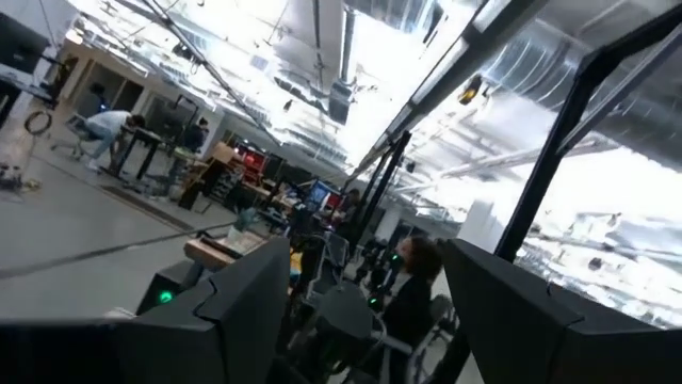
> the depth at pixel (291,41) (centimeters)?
437.0
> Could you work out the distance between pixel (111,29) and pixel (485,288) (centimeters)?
670.0
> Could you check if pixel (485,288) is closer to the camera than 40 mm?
No
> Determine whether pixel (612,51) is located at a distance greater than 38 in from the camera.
No
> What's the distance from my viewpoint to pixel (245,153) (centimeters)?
570.7
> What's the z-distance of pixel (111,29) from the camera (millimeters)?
5170
